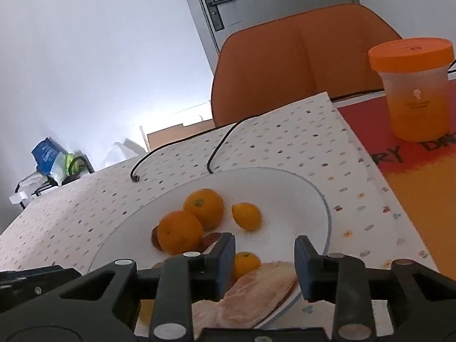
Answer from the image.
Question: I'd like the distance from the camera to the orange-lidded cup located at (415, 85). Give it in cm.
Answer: 30 cm.

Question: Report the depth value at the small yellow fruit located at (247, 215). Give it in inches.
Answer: 10 in.

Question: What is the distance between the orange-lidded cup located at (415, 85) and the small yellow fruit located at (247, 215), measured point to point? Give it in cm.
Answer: 22 cm.

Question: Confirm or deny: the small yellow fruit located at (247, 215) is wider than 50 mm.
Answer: No.

